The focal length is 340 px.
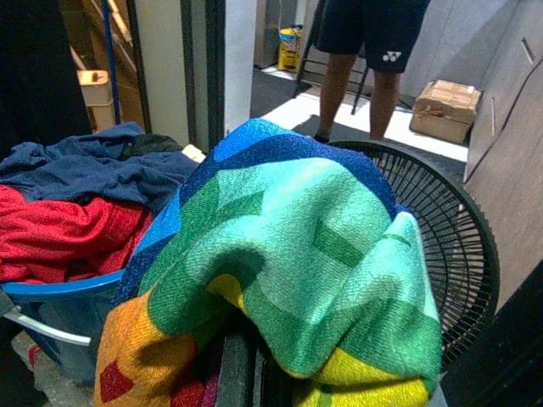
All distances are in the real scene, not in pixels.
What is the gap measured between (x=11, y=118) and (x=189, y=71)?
2.404 ft

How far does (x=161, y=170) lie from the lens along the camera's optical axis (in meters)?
0.468

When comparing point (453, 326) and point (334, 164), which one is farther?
point (453, 326)

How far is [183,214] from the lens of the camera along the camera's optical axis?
0.078 meters

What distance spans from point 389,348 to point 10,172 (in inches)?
20.92

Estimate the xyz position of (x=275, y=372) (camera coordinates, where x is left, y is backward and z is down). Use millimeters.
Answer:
(-1, -74, 37)

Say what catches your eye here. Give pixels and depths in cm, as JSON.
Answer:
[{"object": "rainbow-coloured garment", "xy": [288, 247], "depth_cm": 6.2}]

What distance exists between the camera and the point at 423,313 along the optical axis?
0.215ft

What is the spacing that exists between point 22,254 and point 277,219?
39.5 cm

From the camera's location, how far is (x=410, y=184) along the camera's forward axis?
37.4 cm

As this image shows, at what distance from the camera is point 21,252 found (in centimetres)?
35.7

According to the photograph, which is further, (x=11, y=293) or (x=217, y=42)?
(x=217, y=42)

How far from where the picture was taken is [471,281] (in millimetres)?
368

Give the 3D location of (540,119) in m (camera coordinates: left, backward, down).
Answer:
(-0.643, -0.817, -0.193)

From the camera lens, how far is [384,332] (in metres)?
0.063

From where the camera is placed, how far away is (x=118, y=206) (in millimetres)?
420

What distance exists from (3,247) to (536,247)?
29.90 inches
